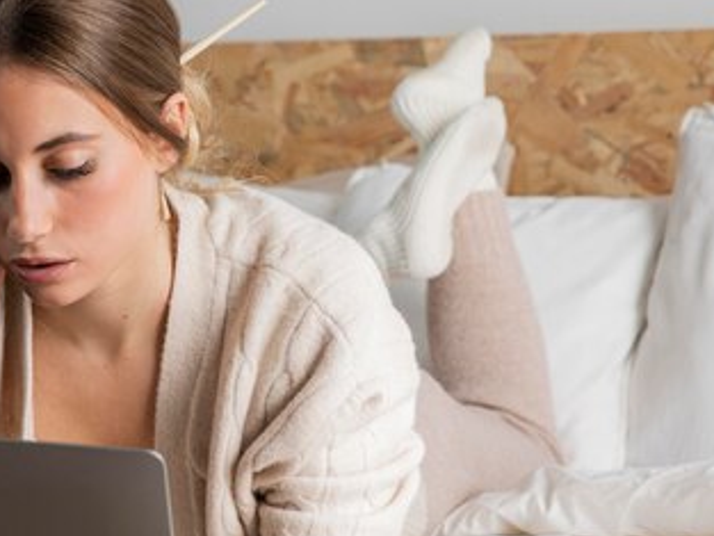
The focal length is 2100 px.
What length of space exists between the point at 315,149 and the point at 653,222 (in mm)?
632

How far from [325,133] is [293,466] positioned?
149 centimetres

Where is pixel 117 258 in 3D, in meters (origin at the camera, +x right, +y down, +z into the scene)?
(-0.18, -0.01, 1.56)

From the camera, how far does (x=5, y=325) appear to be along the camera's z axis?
1.69m

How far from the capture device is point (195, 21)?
3.22m

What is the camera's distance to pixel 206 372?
1625 millimetres

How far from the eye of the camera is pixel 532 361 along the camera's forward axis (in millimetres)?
2350

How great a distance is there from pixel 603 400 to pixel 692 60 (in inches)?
21.1

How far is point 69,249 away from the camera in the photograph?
1510mm

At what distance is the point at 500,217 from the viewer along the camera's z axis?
242 cm

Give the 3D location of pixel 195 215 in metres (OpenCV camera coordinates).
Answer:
(-0.13, -0.04, 1.67)

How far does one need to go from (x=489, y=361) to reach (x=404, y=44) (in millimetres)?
720

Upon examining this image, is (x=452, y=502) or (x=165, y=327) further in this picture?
(x=452, y=502)

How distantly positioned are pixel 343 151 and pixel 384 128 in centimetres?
8

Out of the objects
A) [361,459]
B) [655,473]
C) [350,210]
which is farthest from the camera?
[350,210]

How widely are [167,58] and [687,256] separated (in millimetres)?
959

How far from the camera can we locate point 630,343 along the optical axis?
2.45 m

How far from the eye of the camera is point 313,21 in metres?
3.10

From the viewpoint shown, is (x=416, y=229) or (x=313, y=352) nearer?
(x=313, y=352)

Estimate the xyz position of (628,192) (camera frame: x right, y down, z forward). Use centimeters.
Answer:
(35, -10, 277)

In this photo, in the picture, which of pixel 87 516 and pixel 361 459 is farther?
pixel 361 459

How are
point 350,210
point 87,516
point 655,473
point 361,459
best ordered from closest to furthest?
1. point 87,516
2. point 361,459
3. point 655,473
4. point 350,210

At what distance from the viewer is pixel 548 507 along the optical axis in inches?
81.8
